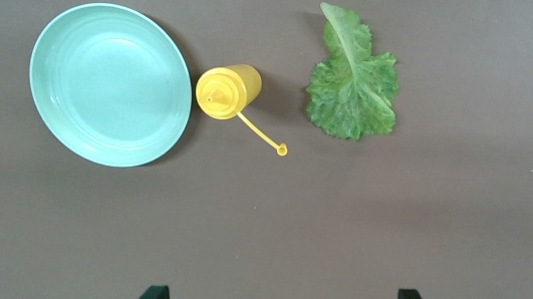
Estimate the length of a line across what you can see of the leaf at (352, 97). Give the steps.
Real span ≈ 14.0 cm
Opposite edges: (345, 137), (365, 25)
Span in pixels = √((365 − 345)² + (137 − 25)²) = 114 px
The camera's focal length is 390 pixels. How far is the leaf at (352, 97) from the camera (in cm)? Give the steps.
Depth = focal length × real span ÷ span in pixels = 390 × 14.0 ÷ 114 = 47.9 cm
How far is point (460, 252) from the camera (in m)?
0.557
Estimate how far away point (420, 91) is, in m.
0.496
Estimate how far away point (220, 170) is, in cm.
52.7
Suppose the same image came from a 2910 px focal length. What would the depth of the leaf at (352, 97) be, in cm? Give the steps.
Depth = focal length × real span ÷ span in pixels = 2910 × 14.0 ÷ 114 = 357.4 cm
